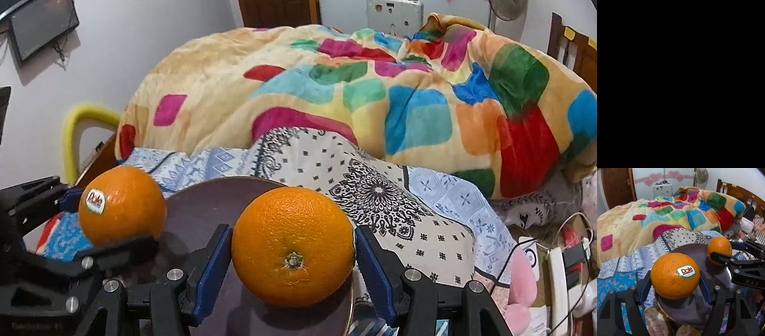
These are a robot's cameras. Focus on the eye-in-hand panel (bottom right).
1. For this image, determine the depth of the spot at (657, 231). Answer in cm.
28.8 centimeters
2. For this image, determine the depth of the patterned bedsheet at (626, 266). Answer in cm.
25.0 centimeters
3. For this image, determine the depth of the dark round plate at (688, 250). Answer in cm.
20.1 centimeters
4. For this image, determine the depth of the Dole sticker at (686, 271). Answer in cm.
8.3 centimeters
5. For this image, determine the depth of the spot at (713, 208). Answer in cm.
49.9 centimeters
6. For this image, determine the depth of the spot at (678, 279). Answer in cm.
7.7 centimeters
